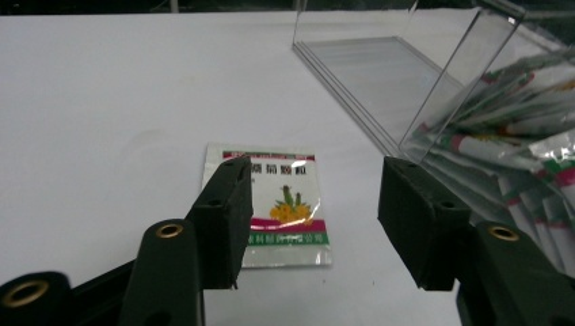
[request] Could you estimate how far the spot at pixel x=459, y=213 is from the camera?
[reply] 6.9 centimeters
